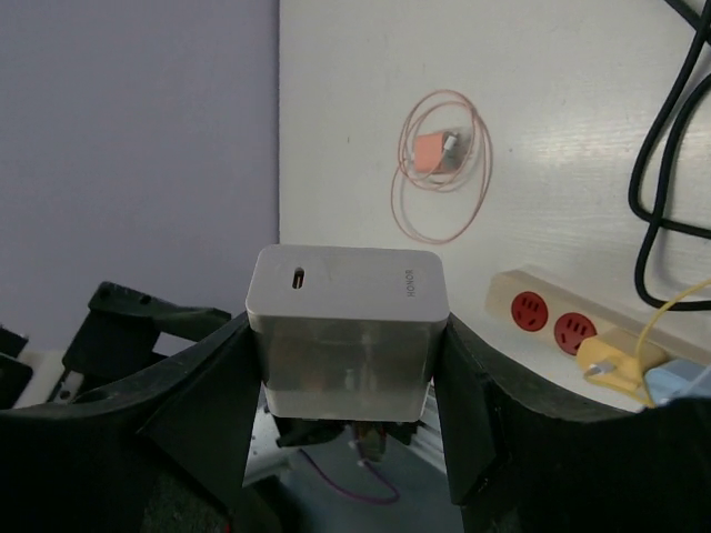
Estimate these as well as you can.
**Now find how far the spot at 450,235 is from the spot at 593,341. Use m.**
0.222 m

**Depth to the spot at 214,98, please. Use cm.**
74.5 cm

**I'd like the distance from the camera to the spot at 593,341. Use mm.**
311 mm

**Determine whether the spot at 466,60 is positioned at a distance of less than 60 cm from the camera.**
yes

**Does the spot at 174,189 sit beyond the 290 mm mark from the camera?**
yes

